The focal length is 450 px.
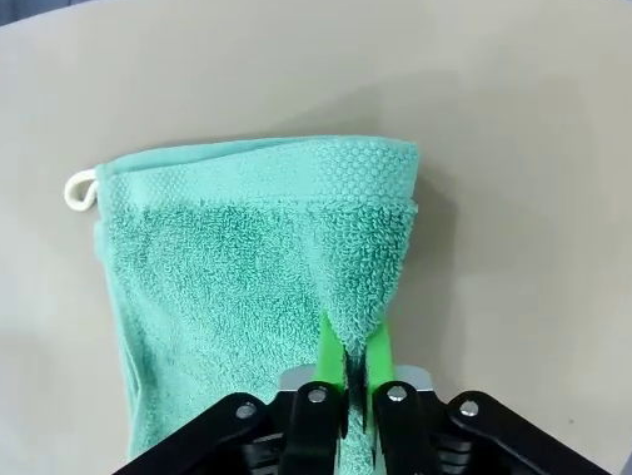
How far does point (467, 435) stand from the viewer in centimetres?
9.1

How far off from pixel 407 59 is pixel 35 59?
0.754 feet

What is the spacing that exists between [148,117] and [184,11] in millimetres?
56

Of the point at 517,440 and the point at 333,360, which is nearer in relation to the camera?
the point at 517,440

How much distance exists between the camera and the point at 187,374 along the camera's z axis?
0.651 ft

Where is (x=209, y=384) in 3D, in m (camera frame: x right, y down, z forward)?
(-0.048, 0.065, 0.192)

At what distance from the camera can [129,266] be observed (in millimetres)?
203

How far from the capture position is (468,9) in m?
0.16

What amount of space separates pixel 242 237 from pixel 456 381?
0.11 m

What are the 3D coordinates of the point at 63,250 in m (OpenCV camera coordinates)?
(-0.160, 0.009, 0.256)

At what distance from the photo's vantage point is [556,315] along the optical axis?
0.17m

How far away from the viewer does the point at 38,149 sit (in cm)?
24.7

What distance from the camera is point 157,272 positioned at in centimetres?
19.2

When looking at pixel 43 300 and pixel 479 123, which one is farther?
pixel 43 300

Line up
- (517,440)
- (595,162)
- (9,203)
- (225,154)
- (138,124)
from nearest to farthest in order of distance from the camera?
1. (517,440)
2. (595,162)
3. (225,154)
4. (138,124)
5. (9,203)

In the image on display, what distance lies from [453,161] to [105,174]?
16.7cm

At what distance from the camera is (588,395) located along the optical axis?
6.75 inches

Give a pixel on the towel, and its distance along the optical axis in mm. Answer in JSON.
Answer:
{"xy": [250, 252], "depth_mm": 170}
